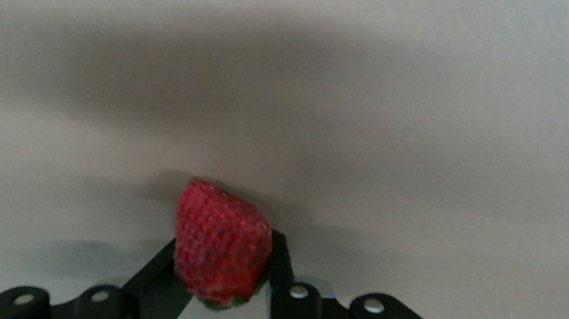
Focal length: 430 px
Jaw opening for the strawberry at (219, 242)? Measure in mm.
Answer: 30 mm.
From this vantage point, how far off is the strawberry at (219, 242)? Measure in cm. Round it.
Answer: 13 cm.
